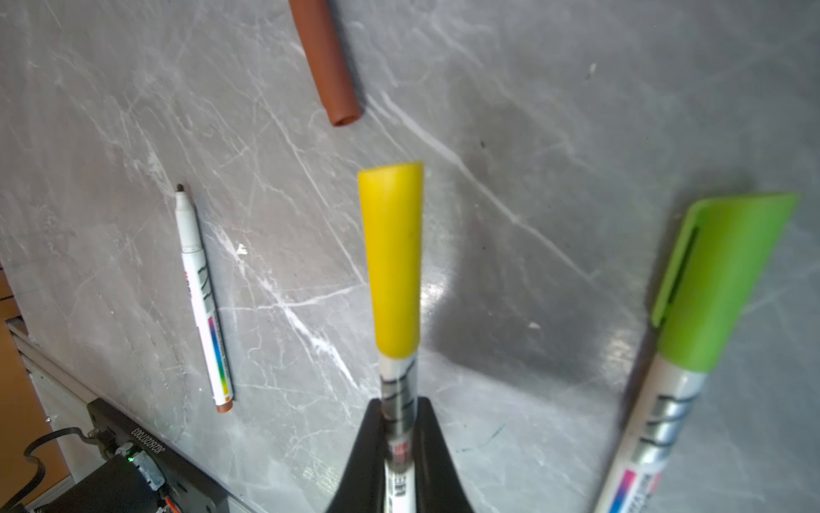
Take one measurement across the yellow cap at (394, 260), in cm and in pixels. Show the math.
Real size ≈ 1.0 cm
Edges: (367, 260), (420, 260)
Apparent size = 420 − 367 = 53 px
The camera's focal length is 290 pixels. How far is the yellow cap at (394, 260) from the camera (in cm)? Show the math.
Distance = focal length × real size / apparent size = 290 × 1.0 / 53 = 5.5 cm
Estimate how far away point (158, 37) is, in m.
0.130
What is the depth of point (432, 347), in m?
0.113
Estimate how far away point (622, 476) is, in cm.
9.0
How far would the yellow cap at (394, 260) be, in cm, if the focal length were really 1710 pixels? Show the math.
Distance = focal length × real size / apparent size = 1710 × 1.0 / 53 = 32.3 cm
